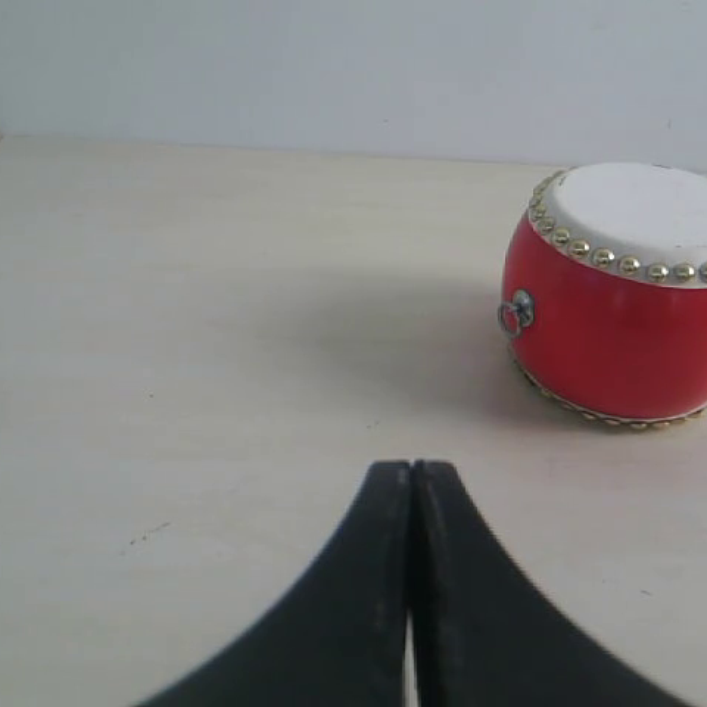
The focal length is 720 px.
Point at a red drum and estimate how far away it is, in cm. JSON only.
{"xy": [638, 276], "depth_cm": 33.2}
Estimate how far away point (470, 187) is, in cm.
64.2
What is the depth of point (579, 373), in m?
0.369
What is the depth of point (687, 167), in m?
0.696
